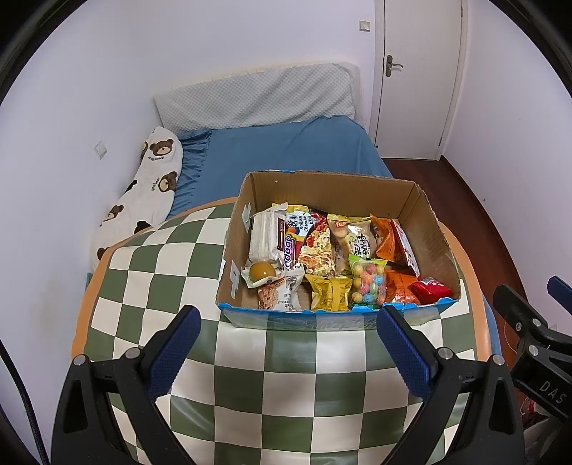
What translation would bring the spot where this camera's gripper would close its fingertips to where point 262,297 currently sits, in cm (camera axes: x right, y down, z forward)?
(-3.9, 4.8, 18.9)

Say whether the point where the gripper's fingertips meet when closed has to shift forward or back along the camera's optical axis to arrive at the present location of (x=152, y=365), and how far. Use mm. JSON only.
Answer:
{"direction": "back", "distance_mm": 72}

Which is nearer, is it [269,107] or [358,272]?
[358,272]

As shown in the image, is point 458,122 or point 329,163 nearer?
point 329,163

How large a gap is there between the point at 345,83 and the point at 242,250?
1535 mm

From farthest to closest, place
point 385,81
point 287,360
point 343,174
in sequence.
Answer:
point 385,81 → point 343,174 → point 287,360

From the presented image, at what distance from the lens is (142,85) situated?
1.01 metres

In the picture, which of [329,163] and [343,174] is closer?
[343,174]

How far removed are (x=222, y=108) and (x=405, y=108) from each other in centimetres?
149.8

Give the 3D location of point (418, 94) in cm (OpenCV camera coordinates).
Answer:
(109.3, -124.1, 130.3)

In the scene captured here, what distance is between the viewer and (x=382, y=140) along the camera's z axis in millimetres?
1713

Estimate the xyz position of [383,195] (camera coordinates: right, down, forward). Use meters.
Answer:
(0.189, -0.092, 0.405)

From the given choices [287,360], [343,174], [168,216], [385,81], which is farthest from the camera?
[385,81]

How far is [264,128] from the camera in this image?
1.40 meters

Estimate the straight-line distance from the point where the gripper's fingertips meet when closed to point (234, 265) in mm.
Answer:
206

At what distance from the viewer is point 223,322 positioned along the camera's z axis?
33.0 centimetres

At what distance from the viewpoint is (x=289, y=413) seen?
260 mm

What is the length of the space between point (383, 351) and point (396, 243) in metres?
0.19

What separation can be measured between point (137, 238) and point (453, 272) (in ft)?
2.20

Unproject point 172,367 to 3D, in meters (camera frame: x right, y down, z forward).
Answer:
(-0.049, 0.053, 0.071)

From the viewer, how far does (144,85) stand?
1034 mm

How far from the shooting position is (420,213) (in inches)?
14.48

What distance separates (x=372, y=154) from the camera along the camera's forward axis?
44.54 inches

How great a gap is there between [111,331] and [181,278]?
0.694ft

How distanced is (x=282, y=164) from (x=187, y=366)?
3.466ft

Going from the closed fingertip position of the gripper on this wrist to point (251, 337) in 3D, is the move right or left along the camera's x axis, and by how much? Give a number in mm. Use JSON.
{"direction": "left", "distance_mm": 58}

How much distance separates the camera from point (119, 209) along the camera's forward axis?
35.97 inches
